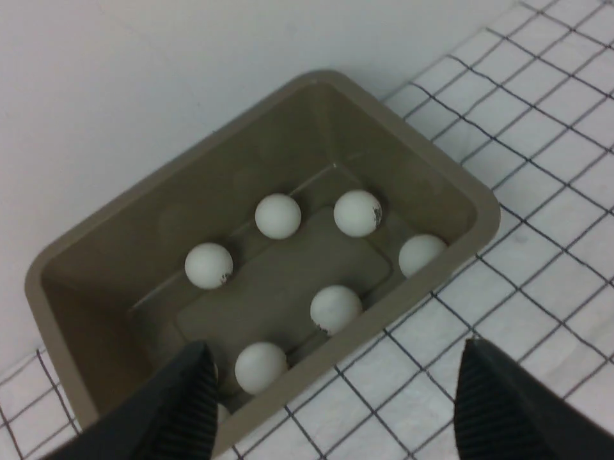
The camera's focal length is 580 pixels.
The vector from the point at (279, 316) to the rectangular olive-grey plastic tub at (460, 186) has a length of 180 mm.
The distance of the point at (421, 223) from the point at (228, 64) is about 194 mm.
Between the point at (47, 399) and the point at (112, 262), the distance is 127 mm.
The estimated depth of the rectangular olive-grey plastic tub at (460, 186) from the camera is 390 mm.
The estimated depth of the point at (421, 223) from the camera is 464 mm.
From the viewpoint of this photo, the point at (374, 34) is 505 mm away.
The distance between the lens and the point at (228, 64) is 435 mm.
